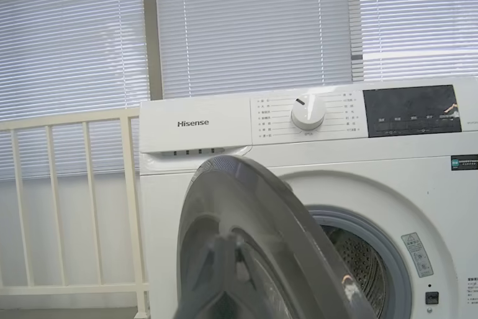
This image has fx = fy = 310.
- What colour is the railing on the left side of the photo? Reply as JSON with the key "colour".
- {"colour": "cream"}
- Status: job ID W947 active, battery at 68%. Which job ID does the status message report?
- W947
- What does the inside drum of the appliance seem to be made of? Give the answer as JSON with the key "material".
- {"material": "metal"}
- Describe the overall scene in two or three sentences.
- A white front-loading washing machine stands with its round door swung open towards the camera, showing part of the metal drum. A pale railing is to its left, and windows covered by horizontal blinds are behind it.
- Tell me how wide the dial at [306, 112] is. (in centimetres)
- About 5.3 centimeters
